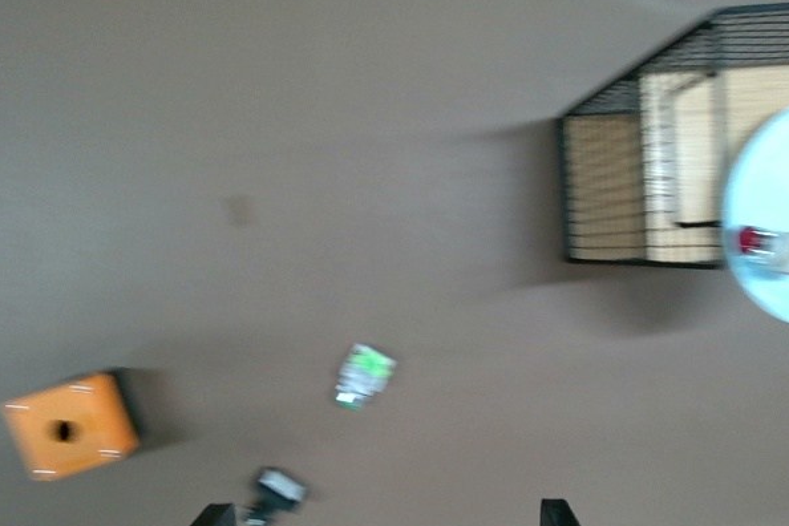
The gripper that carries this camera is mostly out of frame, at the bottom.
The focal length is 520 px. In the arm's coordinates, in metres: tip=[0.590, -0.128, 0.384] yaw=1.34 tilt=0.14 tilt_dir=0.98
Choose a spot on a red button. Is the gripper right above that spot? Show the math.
Red button: pixel (779, 247)
Spot straight below the gripper: (364, 326)
Gap right in the image ~ 0.318 m
Gap up in the image ~ 0.079 m
Image right, in the arm's axes = (cos(yaw), sin(yaw)) = (cos(1.34), sin(1.34)) = (0.229, 0.973)
Image up, in the arm's axes = (-sin(yaw), cos(yaw)) = (-0.973, 0.229)
Move = gap right * image right + gap up * image up = 0.318 * (0.229, 0.973) + 0.079 * (-0.973, 0.229) = (-0.004, 0.328) m
Goal = tip + move = (0.590, -0.128) + (-0.004, 0.328) = (0.586, 0.200) m
Length of the move = sqrt((-0.004)**2 + 0.328**2) = 0.328 m
Lined up (within 0.02 m)? 0.328 >= 0.02, so no
